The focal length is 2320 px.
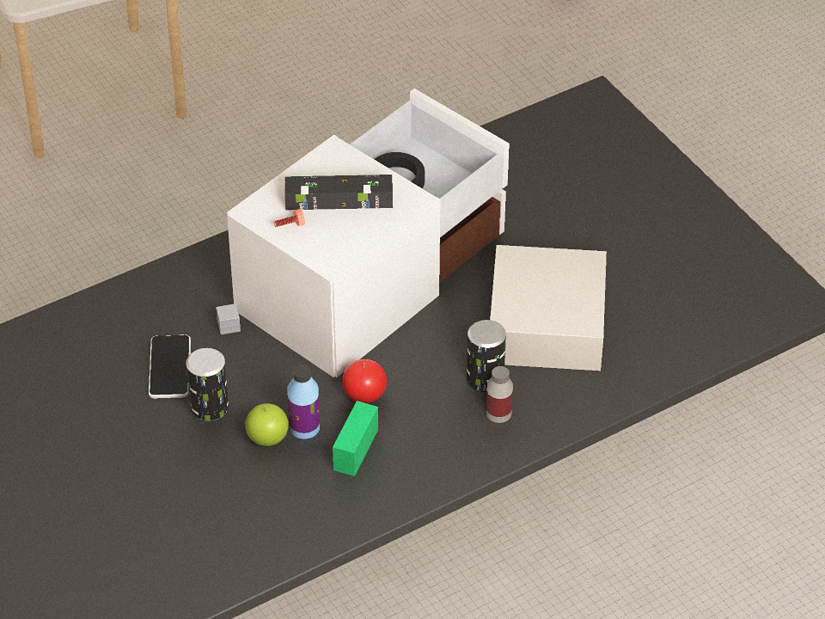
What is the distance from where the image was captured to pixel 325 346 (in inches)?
159.23

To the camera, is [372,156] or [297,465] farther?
[372,156]

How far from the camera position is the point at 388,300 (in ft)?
13.411

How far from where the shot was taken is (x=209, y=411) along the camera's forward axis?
3989 millimetres

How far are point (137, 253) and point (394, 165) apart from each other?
4.824 feet

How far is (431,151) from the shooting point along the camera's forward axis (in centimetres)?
430.8

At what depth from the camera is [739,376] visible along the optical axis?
5.318 meters

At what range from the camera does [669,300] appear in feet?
13.834

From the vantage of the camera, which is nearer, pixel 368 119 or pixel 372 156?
pixel 372 156

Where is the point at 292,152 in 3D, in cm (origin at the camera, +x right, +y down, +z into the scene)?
(-30.2, -39.6, 585.0)

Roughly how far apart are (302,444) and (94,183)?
1.970 m

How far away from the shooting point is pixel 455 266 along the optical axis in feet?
13.955

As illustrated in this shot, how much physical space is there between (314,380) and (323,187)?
343 millimetres

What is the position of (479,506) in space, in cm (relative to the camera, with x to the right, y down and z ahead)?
(14.7, 43.0, 505.0)

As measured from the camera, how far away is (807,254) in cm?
559.6

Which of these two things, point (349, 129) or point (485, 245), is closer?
point (485, 245)

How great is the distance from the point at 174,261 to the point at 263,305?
0.257 metres
